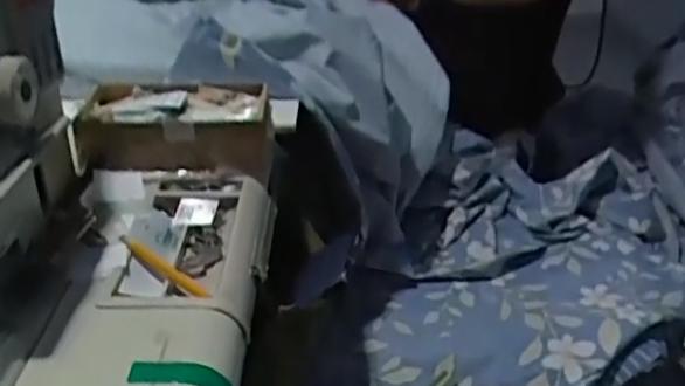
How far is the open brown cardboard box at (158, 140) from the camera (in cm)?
63.3
